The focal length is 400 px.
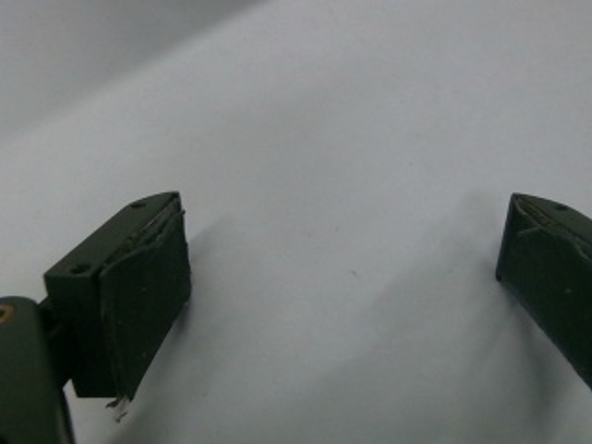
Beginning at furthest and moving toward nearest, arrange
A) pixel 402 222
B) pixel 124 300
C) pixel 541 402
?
1. pixel 402 222
2. pixel 541 402
3. pixel 124 300

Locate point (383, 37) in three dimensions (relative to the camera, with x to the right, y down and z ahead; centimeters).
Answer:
(3.2, -6.6, 14.1)

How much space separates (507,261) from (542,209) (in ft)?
0.05

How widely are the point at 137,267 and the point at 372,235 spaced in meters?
0.06

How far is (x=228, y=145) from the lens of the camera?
12.3cm

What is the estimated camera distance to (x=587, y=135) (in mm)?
121

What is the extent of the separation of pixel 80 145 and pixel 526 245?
12.5 centimetres

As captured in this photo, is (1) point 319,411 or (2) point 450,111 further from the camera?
(2) point 450,111

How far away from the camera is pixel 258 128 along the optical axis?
4.95 inches

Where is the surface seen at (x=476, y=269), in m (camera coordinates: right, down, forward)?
(0.048, 0.013, 0.104)

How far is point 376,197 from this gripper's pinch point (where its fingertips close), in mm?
12

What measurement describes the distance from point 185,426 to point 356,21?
0.14m

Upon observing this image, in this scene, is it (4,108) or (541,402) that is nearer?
(541,402)

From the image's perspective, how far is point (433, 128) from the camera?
0.406ft

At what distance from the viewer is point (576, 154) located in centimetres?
11.8

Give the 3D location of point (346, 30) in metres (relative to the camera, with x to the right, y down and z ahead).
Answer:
(0.018, -0.069, 0.143)

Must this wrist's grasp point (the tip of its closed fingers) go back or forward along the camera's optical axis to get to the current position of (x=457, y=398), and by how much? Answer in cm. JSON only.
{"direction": "back", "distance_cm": 2.0}

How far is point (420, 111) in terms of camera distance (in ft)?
0.42

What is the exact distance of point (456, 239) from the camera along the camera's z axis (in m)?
0.11

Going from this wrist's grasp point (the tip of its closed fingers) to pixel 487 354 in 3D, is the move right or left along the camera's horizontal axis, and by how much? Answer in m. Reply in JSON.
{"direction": "right", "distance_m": 0.030}

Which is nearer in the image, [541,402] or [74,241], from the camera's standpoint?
[541,402]

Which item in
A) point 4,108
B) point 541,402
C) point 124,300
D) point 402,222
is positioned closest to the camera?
point 124,300

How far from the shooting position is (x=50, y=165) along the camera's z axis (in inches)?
4.81

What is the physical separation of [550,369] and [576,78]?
100 millimetres

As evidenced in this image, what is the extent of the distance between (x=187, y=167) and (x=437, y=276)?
77 mm

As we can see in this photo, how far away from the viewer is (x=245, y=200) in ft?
0.38

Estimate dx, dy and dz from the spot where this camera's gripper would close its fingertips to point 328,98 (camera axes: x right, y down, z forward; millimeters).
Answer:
(-6, -42, 19)
